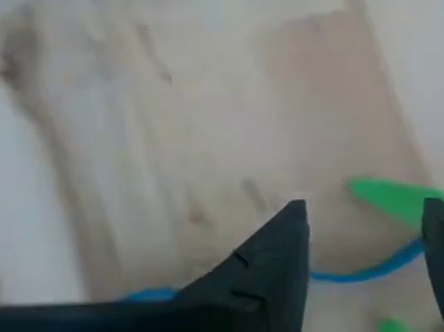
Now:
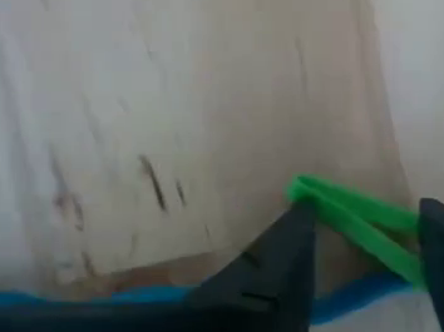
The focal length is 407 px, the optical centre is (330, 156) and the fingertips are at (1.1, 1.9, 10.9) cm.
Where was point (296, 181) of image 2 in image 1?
[355, 179]
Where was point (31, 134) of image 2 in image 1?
[169, 175]
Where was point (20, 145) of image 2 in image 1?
[163, 183]
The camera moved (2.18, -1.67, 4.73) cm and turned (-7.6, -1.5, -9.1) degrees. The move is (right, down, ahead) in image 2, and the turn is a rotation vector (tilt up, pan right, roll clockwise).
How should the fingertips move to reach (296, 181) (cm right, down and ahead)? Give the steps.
Match in image 1: (355, 179)
Lens distortion: small
With the camera's turn undone = (355, 179) rotated by (7.6, 1.5, 9.1) degrees = (366, 130)
Parallax in x = 366 - 296 = 70 px
Pixels from centre = 366 - 330 = 36 px
Depth = (focal length * move right - pixels from centre * move ahead) / parallax = (407 * 2.18 - 36 * 4.73) / 70 = (887.26 - 170.28) / 70 = 716.98 / 70 = 10.2 cm
Right of the camera = (x - centre x) * depth / focal length = (296 - 330) * 10.2 / 407 = -0.9 cm
Down from the camera = (y - centre y) * depth / focal length = (181 - 156) * 10.2 / 407 = 0.6 cm
From the fingertips = (right, down, depth) - fingertips = (-0.9, 0.6, 10.2) - (1.1, 1.9, 10.9) = (-2.0, -1.3, -0.7) cm
Would the fingertips close on that exact spot? maybe
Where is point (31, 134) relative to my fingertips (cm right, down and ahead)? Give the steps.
Match in image 1: (169, 175)
Lens distortion: small
With the camera's turn undone = (169, 175) rotated by (7.6, 1.5, 9.1) degrees = (183, 96)
Parallax in x = 183 - 31 = 152 px
Pixels from centre = 183 - 330 = -147 px
Depth = (focal length * move right - pixels from centre * move ahead) / parallax = (407 * 2.18 - (-147) * 4.73) / 152 = (887.26 - (-695.31)) / 152 = 1582.57 / 152 = 10.4 cm
Right of the camera = (x - centre x) * depth / focal length = (31 - 330) * 10.4 / 407 = -7.6 cm
Down from the camera = (y - centre y) * depth / focal length = (134 - 156) * 10.4 / 407 = -0.6 cm
From the fingertips = (right, down, depth) - fingertips = (-7.6, -0.6, 10.4) - (1.1, 1.9, 10.9) = (-8.7, -2.5, -0.5) cm
Would the fingertips close on that exact spot? no
